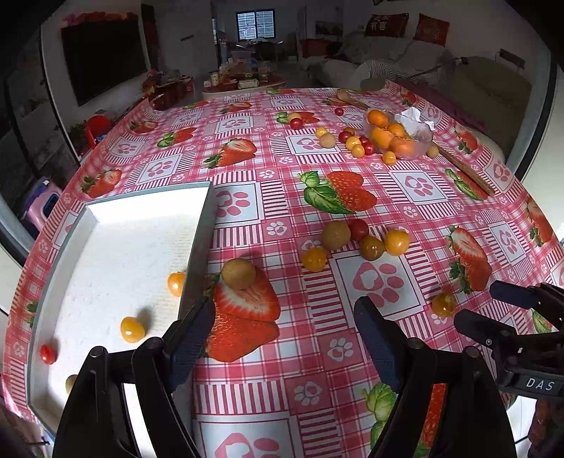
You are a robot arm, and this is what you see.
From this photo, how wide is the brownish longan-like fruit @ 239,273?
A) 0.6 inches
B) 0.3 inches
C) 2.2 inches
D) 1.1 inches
D
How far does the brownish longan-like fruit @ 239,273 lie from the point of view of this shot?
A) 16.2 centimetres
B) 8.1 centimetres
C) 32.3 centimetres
A
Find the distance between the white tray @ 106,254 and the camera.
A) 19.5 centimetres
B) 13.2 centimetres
A
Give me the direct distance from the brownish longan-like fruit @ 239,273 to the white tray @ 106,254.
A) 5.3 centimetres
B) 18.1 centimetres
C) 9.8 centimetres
B
